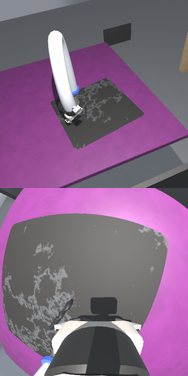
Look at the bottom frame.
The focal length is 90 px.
Q1. Which is closer to where the photo was taken from, the spot at (68,241) or the spot at (21,254)?
A) the spot at (21,254)
B) the spot at (68,241)
A1. B)

Q2. Which lies at a shorter distance from the camera: the spot at (10,275) or the spot at (82,301)?
A) the spot at (10,275)
B) the spot at (82,301)
A2. B)

Q3. I'm checking: the spot at (7,281) further than 10 centimeters from the camera?
A) No
B) Yes
A3. B)

